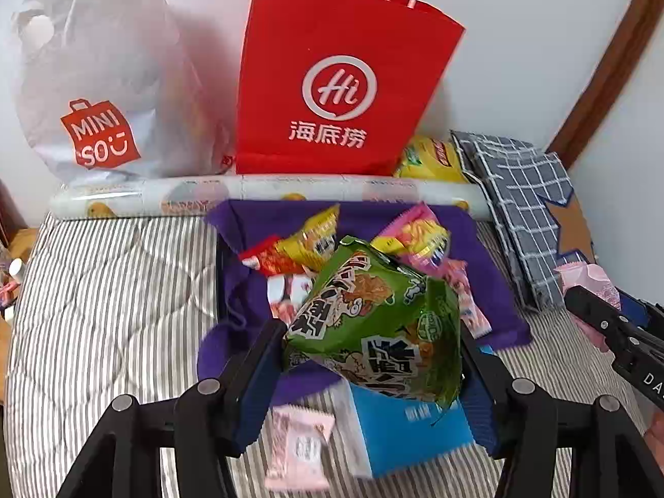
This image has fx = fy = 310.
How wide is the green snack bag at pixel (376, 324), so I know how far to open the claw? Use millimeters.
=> 56 millimeters
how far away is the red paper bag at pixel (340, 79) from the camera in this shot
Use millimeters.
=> 315 millimeters
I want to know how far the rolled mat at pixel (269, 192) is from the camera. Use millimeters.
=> 346 millimeters
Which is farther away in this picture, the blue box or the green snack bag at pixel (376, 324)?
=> the blue box
